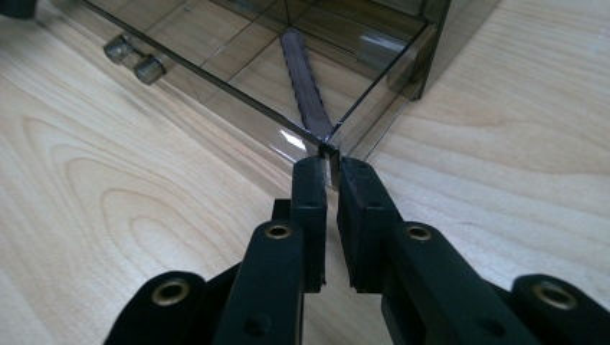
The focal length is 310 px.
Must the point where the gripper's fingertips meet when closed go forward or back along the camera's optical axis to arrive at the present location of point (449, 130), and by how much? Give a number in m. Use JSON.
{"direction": "forward", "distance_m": 0.020}

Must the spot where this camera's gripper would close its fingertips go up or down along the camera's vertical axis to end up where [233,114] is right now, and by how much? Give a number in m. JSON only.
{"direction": "up", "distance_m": 0.031}

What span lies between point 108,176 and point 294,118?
3.49 inches

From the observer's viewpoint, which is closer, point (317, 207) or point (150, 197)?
point (317, 207)

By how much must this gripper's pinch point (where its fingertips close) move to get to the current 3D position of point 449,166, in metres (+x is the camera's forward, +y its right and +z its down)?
(0.012, 0.049, -0.009)

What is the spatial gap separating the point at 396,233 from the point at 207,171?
9.2 centimetres

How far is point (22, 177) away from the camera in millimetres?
147

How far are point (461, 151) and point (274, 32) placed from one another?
115mm

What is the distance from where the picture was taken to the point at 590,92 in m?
0.133

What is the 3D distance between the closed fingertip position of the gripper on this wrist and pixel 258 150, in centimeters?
4.2

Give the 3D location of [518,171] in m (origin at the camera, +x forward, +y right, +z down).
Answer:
(0.120, 0.083, 0.000)

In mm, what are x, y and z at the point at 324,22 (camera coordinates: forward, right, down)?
(169, 11, -81)

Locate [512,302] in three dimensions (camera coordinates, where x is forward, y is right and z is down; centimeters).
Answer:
(5.7, 3.8, 2.4)

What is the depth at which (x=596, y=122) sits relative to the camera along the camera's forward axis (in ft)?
0.414

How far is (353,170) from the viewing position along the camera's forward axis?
3.52 inches

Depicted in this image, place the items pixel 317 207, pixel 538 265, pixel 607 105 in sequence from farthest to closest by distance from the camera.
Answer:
pixel 607 105
pixel 538 265
pixel 317 207

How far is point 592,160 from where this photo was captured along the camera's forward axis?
0.119 m

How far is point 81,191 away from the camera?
13.9cm

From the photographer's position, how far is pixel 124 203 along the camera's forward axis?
0.134 m

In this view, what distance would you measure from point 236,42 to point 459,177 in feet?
0.435

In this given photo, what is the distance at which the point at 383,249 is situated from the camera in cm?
7.5

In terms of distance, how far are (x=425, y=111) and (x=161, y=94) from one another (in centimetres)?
13.0

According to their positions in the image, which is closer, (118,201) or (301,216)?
(301,216)

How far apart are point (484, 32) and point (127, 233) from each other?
19.0 centimetres

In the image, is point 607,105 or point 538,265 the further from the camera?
point 607,105

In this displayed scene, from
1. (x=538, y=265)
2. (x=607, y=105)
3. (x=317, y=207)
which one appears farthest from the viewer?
(x=607, y=105)

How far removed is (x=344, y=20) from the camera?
0.545ft
